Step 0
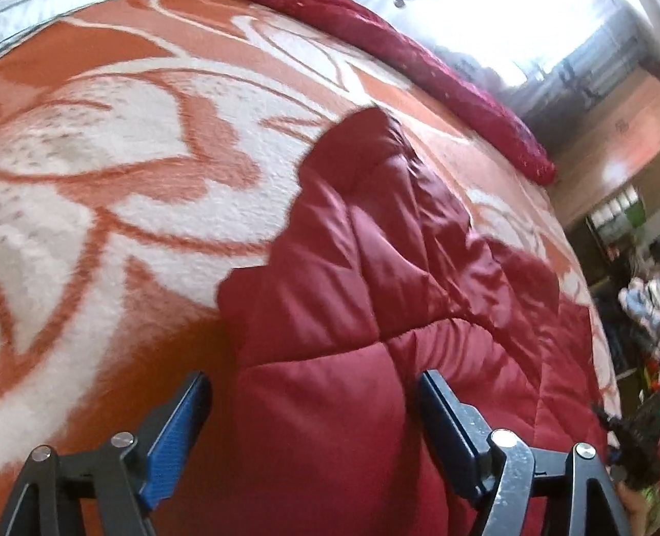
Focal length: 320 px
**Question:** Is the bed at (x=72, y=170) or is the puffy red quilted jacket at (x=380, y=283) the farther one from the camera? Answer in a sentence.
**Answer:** Between the puffy red quilted jacket at (x=380, y=283) and the bed at (x=72, y=170), the one that lies farther from the camera is the bed.

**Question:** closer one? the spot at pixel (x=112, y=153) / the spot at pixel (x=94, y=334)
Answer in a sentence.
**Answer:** Of the spot at pixel (x=112, y=153) and the spot at pixel (x=94, y=334), nearest the camera position is the spot at pixel (x=94, y=334).

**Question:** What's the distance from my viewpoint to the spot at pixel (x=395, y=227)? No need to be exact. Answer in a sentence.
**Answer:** The distance from the camera to the spot at pixel (x=395, y=227) is 6 inches.

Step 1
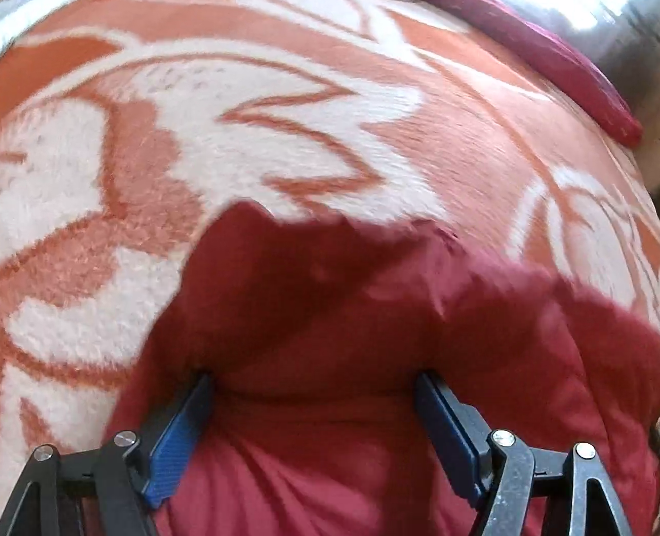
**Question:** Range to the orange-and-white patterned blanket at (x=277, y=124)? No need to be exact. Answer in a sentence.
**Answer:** The orange-and-white patterned blanket at (x=277, y=124) is at a depth of 9 inches.

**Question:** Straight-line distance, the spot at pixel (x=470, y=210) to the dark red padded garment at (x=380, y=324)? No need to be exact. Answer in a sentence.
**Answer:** The direct distance between the spot at pixel (x=470, y=210) and the dark red padded garment at (x=380, y=324) works out to 7 inches.

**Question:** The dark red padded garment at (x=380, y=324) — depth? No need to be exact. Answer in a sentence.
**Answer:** The estimated depth of the dark red padded garment at (x=380, y=324) from the camera is 4 inches.

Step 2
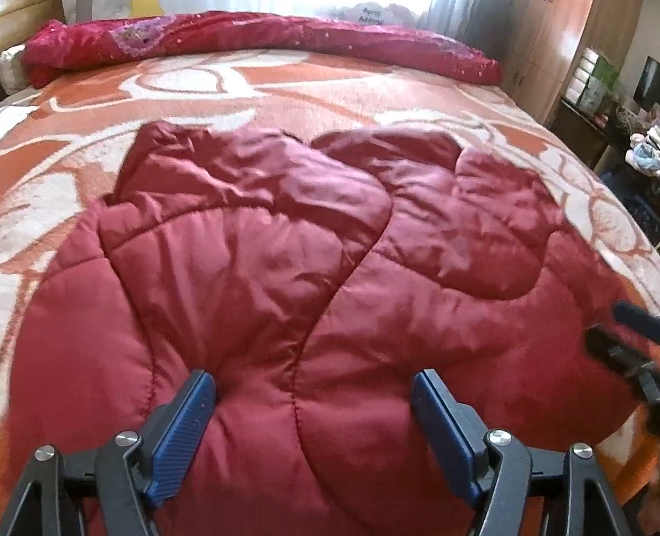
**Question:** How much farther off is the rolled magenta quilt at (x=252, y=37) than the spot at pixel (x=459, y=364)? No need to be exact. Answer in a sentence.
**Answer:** The additional distance from the camera to the rolled magenta quilt at (x=252, y=37), beyond the spot at pixel (x=459, y=364), is 25 inches.

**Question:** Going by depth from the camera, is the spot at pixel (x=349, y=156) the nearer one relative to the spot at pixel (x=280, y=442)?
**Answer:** No.

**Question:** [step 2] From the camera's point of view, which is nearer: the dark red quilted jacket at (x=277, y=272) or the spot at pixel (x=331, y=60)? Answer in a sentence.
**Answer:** Of the dark red quilted jacket at (x=277, y=272) and the spot at pixel (x=331, y=60), the one in front from the camera's view is the dark red quilted jacket at (x=277, y=272).

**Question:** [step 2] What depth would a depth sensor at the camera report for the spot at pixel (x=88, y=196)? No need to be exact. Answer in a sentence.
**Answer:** The spot at pixel (x=88, y=196) sits 11 inches from the camera.

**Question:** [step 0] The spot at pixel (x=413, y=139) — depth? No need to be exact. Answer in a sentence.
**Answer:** Measured from the camera, the spot at pixel (x=413, y=139) is 21 inches away.

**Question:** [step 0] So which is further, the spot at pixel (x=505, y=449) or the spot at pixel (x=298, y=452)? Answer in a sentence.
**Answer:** For the spot at pixel (x=505, y=449) versus the spot at pixel (x=298, y=452), the deeper object is the spot at pixel (x=298, y=452).

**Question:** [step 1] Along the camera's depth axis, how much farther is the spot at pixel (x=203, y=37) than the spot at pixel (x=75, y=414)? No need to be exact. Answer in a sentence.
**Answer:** Along the depth axis, the spot at pixel (x=203, y=37) lies beyond the spot at pixel (x=75, y=414) by 6 inches.

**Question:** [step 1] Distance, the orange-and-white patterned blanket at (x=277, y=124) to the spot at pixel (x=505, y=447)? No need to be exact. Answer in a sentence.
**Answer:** The orange-and-white patterned blanket at (x=277, y=124) and the spot at pixel (x=505, y=447) are 9 inches apart.

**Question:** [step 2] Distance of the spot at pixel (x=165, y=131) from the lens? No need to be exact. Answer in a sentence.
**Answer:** Along the camera's viewing axis, the spot at pixel (x=165, y=131) is 8 inches out.

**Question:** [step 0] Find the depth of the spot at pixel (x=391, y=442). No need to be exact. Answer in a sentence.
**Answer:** The spot at pixel (x=391, y=442) has a depth from the camera of 4 inches.

